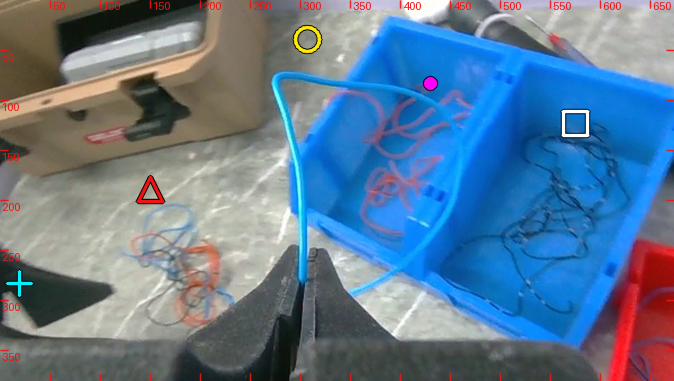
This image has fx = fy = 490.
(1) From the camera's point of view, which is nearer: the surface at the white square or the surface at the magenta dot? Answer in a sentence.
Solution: That's the surface at the white square.
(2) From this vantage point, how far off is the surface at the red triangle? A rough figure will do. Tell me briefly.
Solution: Roughly 0.69 m from the viewpoint.
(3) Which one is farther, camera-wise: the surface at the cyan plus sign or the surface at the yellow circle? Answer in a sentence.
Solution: The surface at the yellow circle is further away.
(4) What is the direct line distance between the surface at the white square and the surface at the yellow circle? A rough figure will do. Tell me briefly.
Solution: About 0.40 m.
